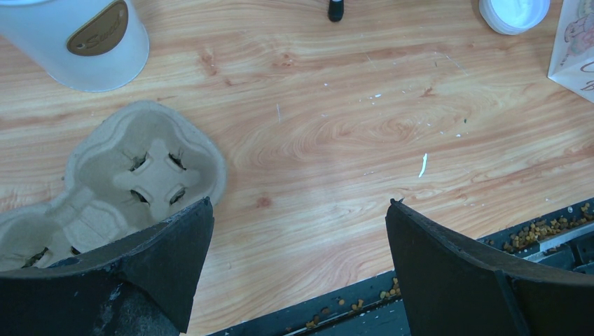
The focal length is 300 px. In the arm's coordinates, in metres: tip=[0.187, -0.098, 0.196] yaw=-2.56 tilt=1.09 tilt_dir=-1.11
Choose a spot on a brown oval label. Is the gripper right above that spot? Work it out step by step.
Brown oval label: pixel (95, 38)
Going straight down, the gripper lands at: (262, 217)
Gap right in the picture ~ -0.148 m
Gap up in the picture ~ 0.138 m
Picture right, in the arm's axes = (cos(yaw), sin(yaw)) = (cos(-2.56), sin(-2.56)) = (-0.836, -0.549)
Picture up, in the arm's axes = (-sin(yaw), cos(yaw)) = (0.549, -0.836)
Move = gap right * picture right + gap up * picture up = -0.148 * (-0.836, -0.549) + 0.138 * (0.549, -0.836) = (0.199, -0.034) m
New position = tip + move = (0.187, -0.098) + (0.199, -0.034) = (0.386, -0.132) m
Length of the move = sqrt(0.199**2 + (-0.034)**2) = 0.202 m
Lined up (within 0.02 m)? 0.202 >= 0.02, so no
